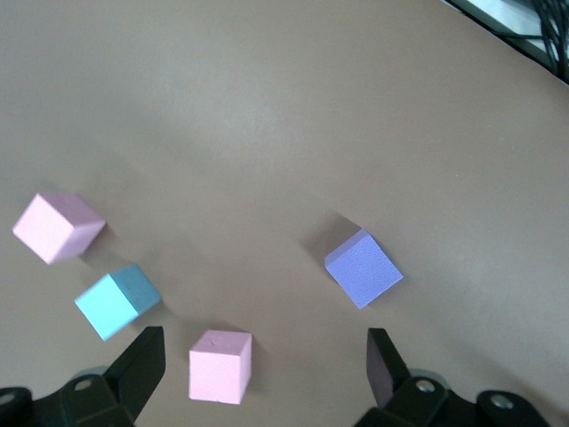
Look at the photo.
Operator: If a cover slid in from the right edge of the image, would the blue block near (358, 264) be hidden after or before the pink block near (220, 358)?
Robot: Before.
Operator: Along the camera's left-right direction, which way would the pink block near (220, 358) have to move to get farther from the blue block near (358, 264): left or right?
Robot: Left.
